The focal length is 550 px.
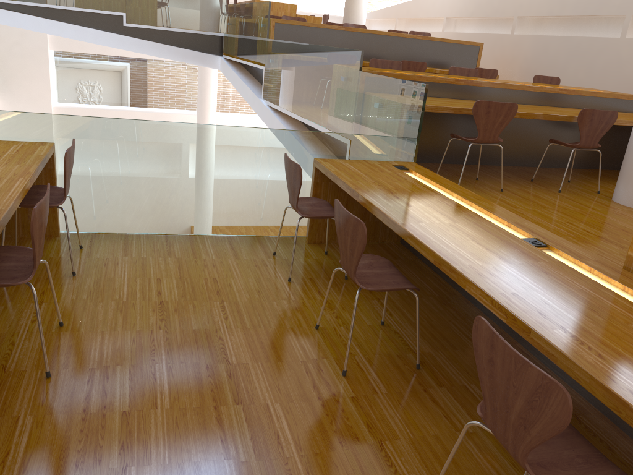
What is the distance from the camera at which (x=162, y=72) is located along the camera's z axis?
13654 mm

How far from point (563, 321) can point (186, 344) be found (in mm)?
1585

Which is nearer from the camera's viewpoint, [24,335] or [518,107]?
[24,335]

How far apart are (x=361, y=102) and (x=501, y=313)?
3243mm

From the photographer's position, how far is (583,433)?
2178 millimetres

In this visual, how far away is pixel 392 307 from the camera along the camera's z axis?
306cm

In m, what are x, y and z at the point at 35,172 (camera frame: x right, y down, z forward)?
(-1.41, -0.33, 2.75)

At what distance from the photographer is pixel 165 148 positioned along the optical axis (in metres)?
3.57

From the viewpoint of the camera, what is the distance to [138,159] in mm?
3557

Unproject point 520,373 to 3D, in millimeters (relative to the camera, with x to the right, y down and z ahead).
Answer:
(493, 327, 1322)

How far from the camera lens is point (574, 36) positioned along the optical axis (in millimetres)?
7348

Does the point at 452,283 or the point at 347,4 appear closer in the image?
the point at 452,283

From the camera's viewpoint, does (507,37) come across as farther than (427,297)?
Yes

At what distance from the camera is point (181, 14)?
29.7ft

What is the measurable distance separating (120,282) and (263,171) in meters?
1.25

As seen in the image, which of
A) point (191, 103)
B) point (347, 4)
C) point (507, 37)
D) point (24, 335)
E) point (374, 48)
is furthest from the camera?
point (191, 103)

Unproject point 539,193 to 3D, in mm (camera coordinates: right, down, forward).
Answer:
(1819, -360, 4462)

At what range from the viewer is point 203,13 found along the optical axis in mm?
9145

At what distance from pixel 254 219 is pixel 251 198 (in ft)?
0.52

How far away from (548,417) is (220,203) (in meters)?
2.86

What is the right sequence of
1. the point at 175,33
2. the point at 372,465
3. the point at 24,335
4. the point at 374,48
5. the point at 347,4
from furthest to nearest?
the point at 347,4 > the point at 175,33 > the point at 374,48 > the point at 24,335 > the point at 372,465

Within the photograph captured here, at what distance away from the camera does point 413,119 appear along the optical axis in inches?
156

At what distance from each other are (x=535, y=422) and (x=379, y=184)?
2044 mm
